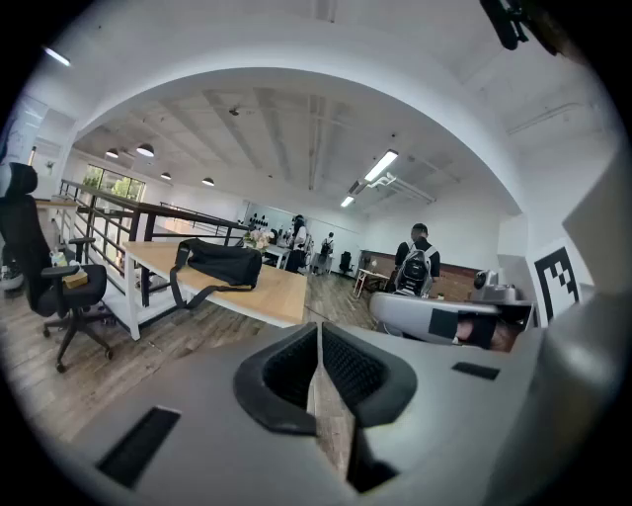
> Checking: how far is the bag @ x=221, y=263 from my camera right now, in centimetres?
About 70.1 centimetres from the camera.
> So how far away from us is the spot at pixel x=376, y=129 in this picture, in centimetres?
It's roughly 219.5 centimetres from the lens.
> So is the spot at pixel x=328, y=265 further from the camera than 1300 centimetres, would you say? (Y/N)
N.
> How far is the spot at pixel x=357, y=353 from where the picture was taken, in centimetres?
I'd say 6.9 centimetres.
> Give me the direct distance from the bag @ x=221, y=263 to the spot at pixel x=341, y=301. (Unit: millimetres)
The distance is about 2964 millimetres.
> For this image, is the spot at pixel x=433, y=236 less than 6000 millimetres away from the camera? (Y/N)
Y.
